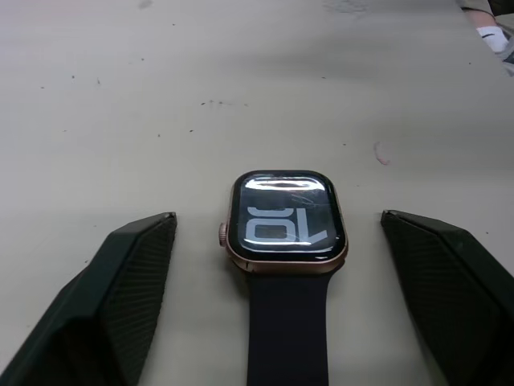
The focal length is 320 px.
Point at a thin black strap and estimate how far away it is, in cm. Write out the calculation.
Location: (287, 305)
Endpoints: (250, 328), (326, 329)
Apparent size = sqrt((326 - 250)^2 + (329 - 328)^2) = 76 px
Real size ≈ 1.9 cm
Depth = focal length * real size / apparent size = 320 * 1.9 / 76 = 8.0 cm
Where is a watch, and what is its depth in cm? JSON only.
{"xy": [283, 233], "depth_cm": 8.8}
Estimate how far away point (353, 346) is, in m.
0.08
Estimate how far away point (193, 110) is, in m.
0.14
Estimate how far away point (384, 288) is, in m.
0.09
